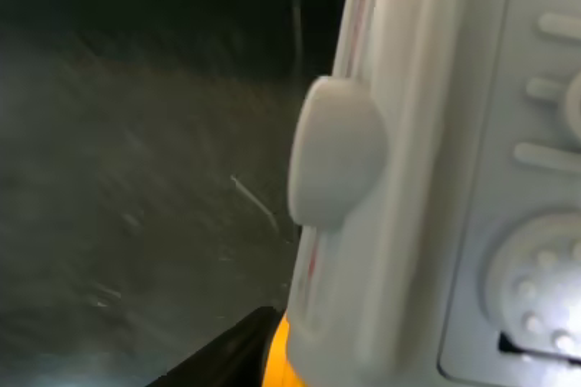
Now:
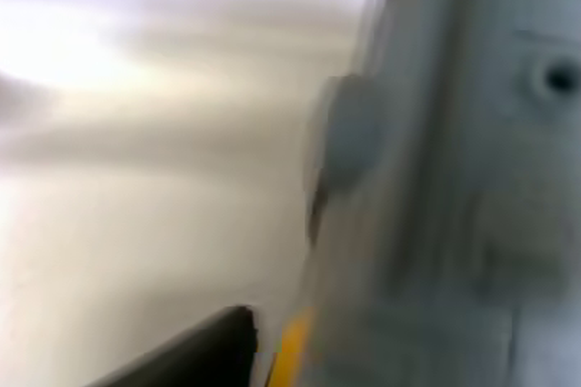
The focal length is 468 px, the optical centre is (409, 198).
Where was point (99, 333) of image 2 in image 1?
out of view
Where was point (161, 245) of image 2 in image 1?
out of view
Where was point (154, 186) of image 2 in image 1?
out of view
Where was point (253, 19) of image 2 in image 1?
out of view
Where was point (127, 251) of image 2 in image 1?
out of view
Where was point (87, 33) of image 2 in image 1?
out of view
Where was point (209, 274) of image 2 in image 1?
out of view
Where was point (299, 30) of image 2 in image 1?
out of view
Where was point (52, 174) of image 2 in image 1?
out of view
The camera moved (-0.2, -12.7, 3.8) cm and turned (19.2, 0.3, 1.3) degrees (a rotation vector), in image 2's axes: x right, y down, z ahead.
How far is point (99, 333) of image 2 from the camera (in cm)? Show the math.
Match in image 1: out of view, so can't triangulate
Depth ≈ 18.3 cm
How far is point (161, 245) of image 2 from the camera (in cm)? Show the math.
Match in image 1: out of view, so can't triangulate
Depth ≈ 20.0 cm
